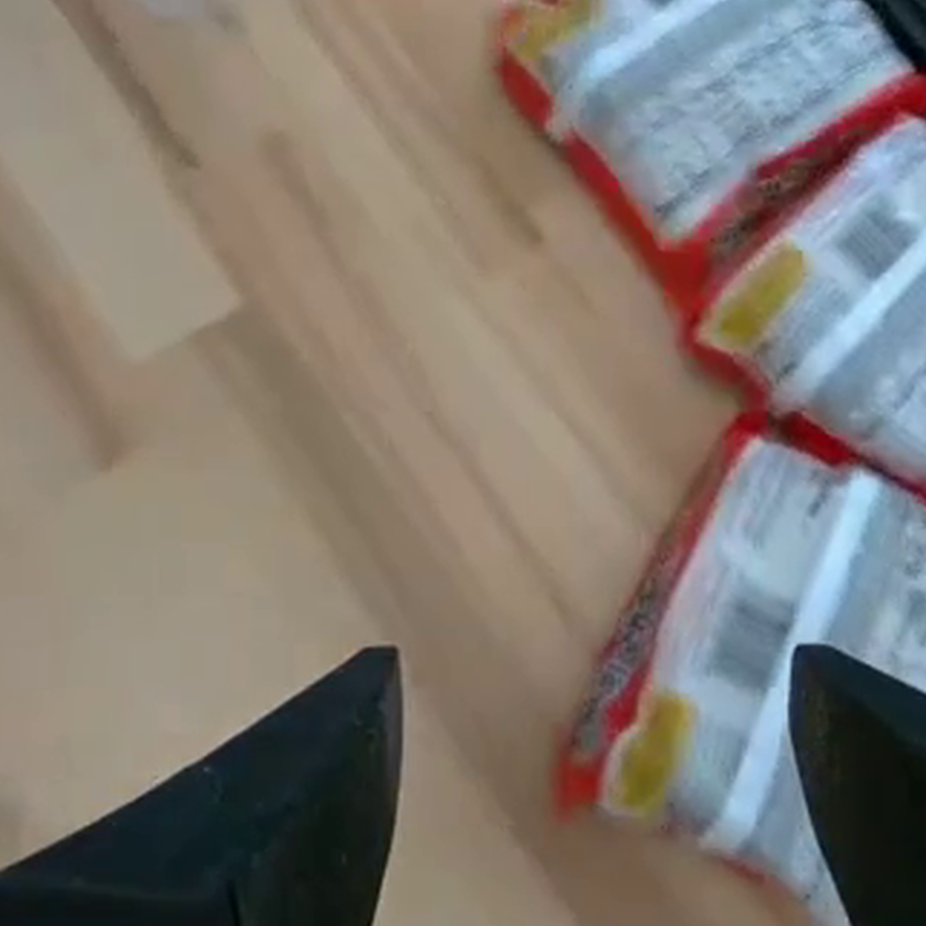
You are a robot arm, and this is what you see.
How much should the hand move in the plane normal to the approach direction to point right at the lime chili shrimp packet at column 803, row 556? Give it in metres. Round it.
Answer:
Right 0.07 metres, down 0.05 metres
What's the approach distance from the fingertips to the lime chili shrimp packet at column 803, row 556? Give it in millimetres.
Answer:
Around 147 millimetres
